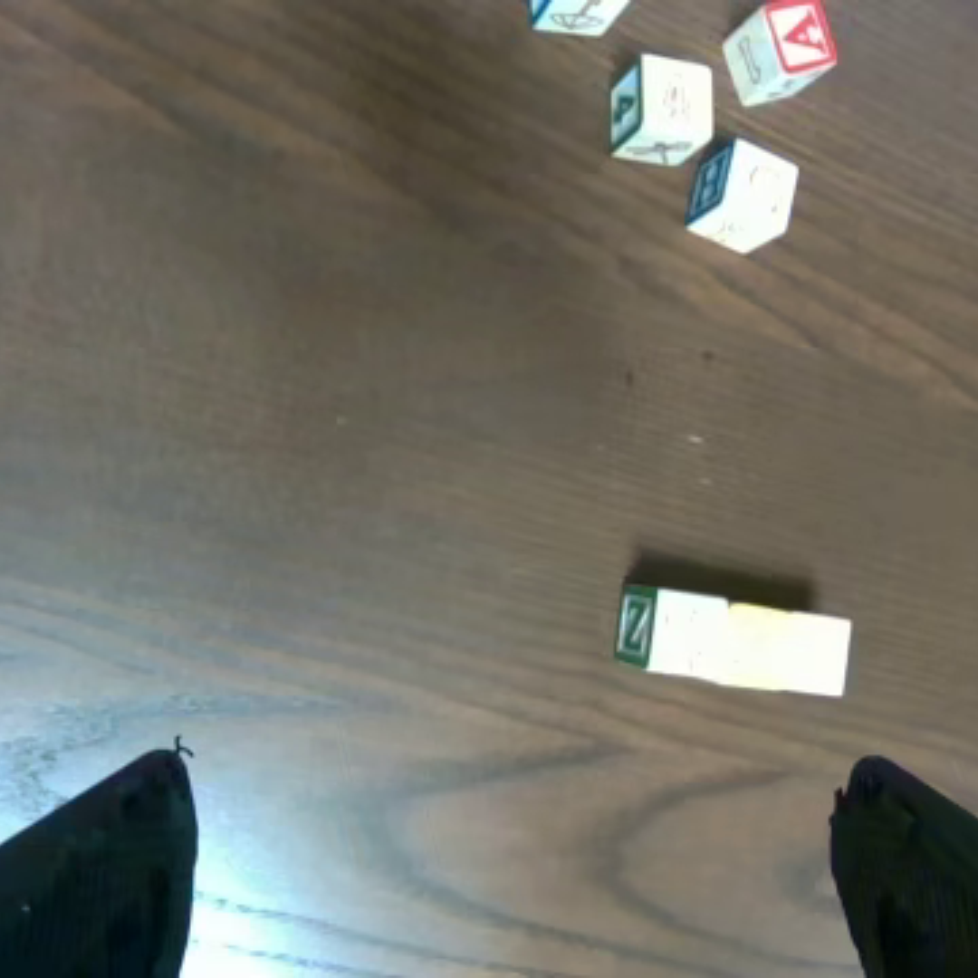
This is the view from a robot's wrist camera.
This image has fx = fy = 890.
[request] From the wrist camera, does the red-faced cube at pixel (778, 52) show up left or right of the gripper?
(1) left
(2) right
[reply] 2
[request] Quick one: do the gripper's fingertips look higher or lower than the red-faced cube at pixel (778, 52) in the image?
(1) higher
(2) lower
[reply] 2
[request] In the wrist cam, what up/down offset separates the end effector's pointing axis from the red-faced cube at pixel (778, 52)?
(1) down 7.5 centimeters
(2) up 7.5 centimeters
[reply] 2
